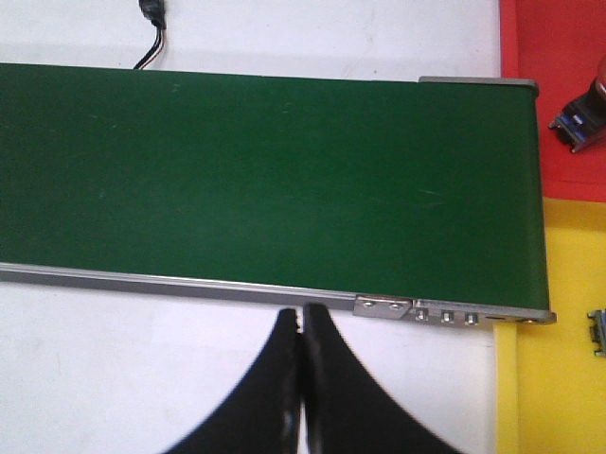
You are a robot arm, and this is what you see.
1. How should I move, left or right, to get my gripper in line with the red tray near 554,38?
Going by the photo, right.
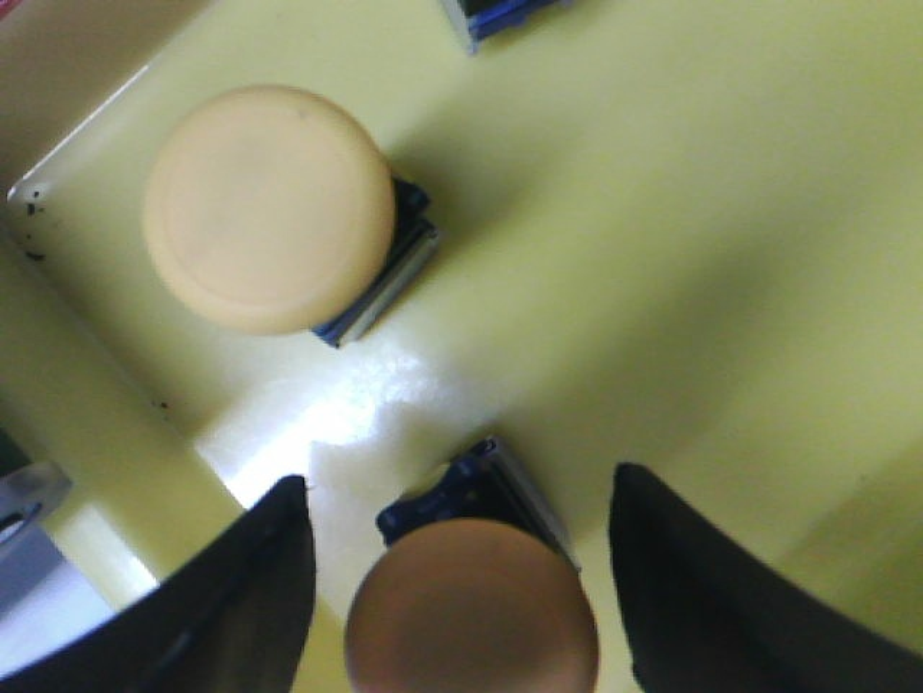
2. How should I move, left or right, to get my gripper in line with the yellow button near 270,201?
Going by the photo, left.
